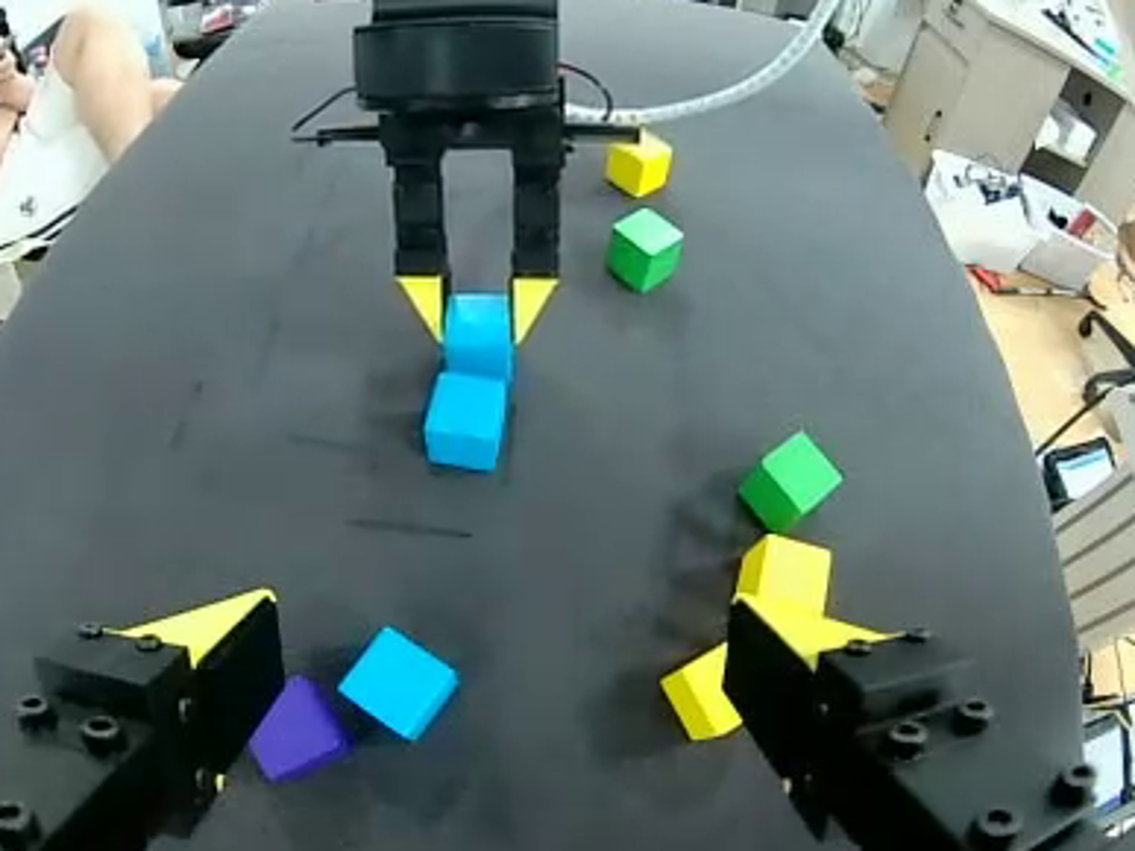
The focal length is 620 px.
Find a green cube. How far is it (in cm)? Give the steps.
Pixel: (643, 245)
Edge pixels: (616, 276), (668, 224)
Size in the image = sqrt((668 - 616)^2 + (276 - 224)^2) = 74 px
True size ≈ 4.2 cm
Depth = focal length * true size / size in the image = 620 * 4.2 / 74 = 35.2 cm
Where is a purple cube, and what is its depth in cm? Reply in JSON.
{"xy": [300, 738], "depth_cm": 17.9}
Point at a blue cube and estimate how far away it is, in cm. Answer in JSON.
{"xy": [397, 679], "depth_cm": 19.4}
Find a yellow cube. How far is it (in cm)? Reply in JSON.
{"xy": [637, 165], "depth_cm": 37.3}
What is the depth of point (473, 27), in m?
0.177
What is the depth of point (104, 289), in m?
0.340
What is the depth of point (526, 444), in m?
0.284
